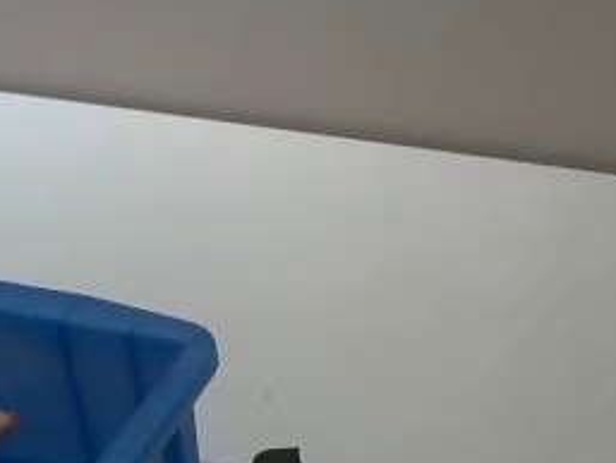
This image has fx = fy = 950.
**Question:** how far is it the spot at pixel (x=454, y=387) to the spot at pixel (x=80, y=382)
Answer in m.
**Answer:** 0.144

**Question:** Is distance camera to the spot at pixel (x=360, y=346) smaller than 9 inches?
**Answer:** No.

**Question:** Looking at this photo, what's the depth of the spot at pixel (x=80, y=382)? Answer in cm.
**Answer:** 32.4

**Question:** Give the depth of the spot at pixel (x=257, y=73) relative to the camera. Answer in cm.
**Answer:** 56.6

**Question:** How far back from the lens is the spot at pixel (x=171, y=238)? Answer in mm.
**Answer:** 477

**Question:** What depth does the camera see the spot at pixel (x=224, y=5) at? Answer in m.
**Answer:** 0.549

